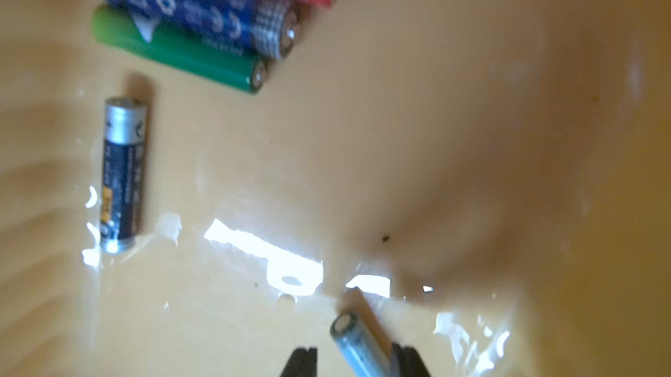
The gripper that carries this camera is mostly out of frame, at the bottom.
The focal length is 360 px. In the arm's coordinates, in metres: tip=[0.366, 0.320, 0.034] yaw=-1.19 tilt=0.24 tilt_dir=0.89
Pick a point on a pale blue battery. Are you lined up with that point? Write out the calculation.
Pale blue battery: pixel (360, 355)
Spot straight below the gripper: (354, 327)
Error right in the image ≈ 0.001 m
Error up in the image ≈ -0.008 m
Image right, in the arm's axes = (cos(yaw), sin(yaw)) = (cos(-1.19), sin(-1.19)) = (0.372, -0.928)
Image up, in the arm's axes = (-sin(yaw), cos(yaw)) = (0.928, 0.372)
Move = error right * image right + error up * image up = 0.001 * (0.372, -0.928) + (-0.008) * (0.928, 0.372) = (-0.007, -0.004) m
Goal = tip + move = (0.366, 0.320) + (-0.007, -0.004) = (0.359, 0.316) m
Distance to move = sqrt((-0.007)^2 + (-0.004)^2) = 0.008 m
Lined up (within 0.02 m)? 0.008 < 0.02, so yes
